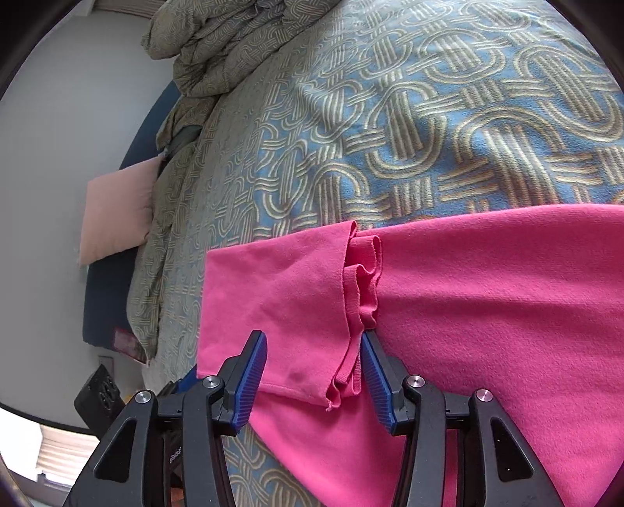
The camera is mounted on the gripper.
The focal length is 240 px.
For this photo, is point (192, 406) or the pale pink pillow at pixel (116, 210) closer to the camera?
(A) point (192, 406)
(B) the pale pink pillow at pixel (116, 210)
-> A
I need to know which of point (464, 288) and point (292, 423) is farther from the camera.
(A) point (464, 288)
(B) point (292, 423)
-> B
i need the depth for point (272, 399)
(A) 15.2 cm
(B) 30.8 cm
-> A
distance camera point (316, 128)
(A) 19.8 cm
(B) 202.7 cm
(C) 43.1 cm
(D) 93.4 cm
-> A
Point (272, 399) to the pale pink pillow at pixel (116, 210), how far?
(A) 92.2 cm
(B) 134.9 cm
-> A
